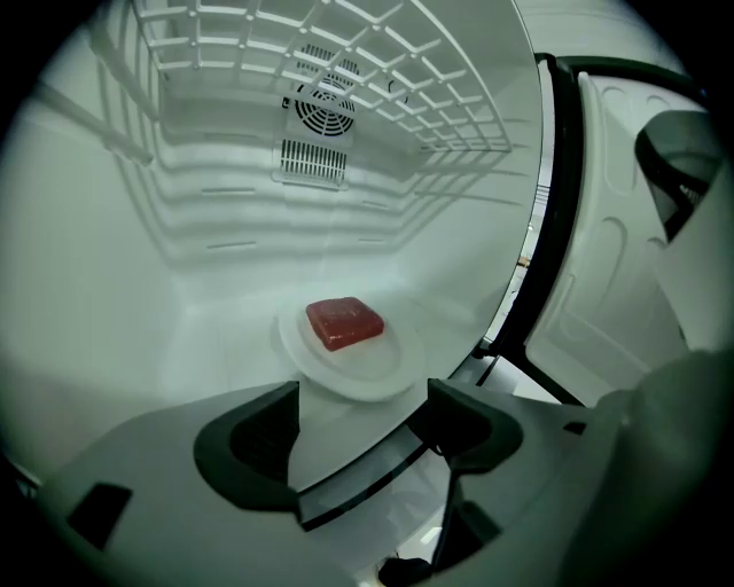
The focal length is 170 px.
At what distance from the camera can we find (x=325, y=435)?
0.290 ft

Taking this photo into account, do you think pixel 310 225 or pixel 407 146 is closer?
pixel 310 225

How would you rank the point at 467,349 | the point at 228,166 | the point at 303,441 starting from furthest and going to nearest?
1. the point at 467,349
2. the point at 228,166
3. the point at 303,441

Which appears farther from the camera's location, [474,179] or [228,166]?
[474,179]

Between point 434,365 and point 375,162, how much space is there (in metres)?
0.287

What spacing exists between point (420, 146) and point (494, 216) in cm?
17.5

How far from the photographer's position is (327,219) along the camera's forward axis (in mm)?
225

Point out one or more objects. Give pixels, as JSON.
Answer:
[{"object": "open fridge", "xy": [150, 265]}, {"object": "fan vent", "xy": [318, 116]}, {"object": "white plate", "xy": [365, 364]}, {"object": "white wire shelf", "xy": [379, 59]}]

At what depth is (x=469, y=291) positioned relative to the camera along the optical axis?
9.46 inches

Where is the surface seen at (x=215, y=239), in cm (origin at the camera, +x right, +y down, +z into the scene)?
(-15.8, -5.7, 14.3)

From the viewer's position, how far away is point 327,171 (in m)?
0.194

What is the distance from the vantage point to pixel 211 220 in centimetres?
13.4

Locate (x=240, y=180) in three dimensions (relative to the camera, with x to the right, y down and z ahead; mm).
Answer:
(-131, -118, 138)

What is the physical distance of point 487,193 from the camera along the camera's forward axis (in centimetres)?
19.1

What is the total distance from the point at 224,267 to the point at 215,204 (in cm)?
6.8

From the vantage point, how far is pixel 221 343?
131 mm

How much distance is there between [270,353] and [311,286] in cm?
12.4

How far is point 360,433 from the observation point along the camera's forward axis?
94mm
